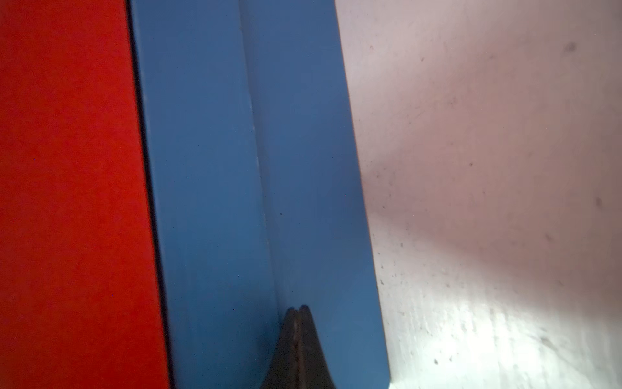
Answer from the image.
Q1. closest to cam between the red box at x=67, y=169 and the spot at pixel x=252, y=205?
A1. the red box at x=67, y=169

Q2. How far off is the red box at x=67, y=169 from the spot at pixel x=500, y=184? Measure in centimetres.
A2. 15.5 cm

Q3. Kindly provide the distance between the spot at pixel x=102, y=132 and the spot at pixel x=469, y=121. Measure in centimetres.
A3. 14.3 cm

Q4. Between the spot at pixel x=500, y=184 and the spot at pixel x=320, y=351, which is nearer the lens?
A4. the spot at pixel x=320, y=351

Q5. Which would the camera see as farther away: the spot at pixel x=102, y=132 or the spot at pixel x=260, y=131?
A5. the spot at pixel x=260, y=131

